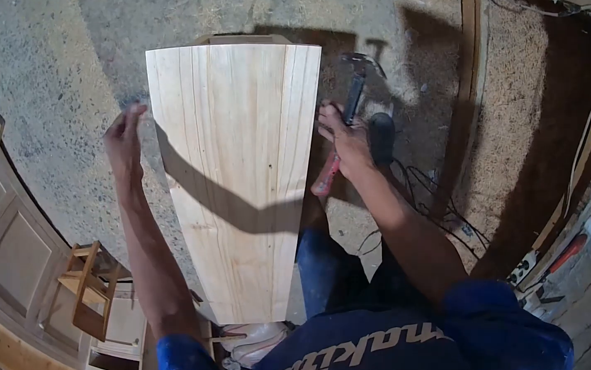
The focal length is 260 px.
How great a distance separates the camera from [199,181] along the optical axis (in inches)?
19.97

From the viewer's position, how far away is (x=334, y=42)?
2.503ft

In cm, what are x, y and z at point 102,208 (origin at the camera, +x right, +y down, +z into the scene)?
(-100.8, 15.1, 105.4)

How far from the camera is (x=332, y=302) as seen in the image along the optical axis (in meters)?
0.581

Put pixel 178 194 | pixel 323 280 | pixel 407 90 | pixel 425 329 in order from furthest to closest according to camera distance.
1. pixel 407 90
2. pixel 323 280
3. pixel 178 194
4. pixel 425 329

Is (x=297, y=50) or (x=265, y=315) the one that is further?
(x=265, y=315)

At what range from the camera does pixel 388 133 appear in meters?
0.961

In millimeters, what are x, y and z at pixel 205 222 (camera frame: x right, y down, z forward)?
(-216, 94, 585)

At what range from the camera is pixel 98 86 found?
709mm

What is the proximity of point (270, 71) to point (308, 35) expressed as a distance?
48.2 centimetres

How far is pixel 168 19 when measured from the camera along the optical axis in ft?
2.051

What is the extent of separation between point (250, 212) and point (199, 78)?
323 mm

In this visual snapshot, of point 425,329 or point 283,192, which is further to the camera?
point 283,192

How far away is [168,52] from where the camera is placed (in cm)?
34.0

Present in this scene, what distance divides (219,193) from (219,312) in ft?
2.176

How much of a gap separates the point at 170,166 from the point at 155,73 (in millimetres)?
192

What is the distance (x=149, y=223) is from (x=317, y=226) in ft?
1.722

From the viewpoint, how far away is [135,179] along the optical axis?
1.193 feet

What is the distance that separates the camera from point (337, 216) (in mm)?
1327

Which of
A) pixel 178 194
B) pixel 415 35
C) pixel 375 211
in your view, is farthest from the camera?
pixel 415 35

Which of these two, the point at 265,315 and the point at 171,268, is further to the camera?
the point at 265,315

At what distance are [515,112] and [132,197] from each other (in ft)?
4.487

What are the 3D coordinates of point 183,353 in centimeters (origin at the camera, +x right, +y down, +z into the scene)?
(-14.3, 22.7, 25.9)
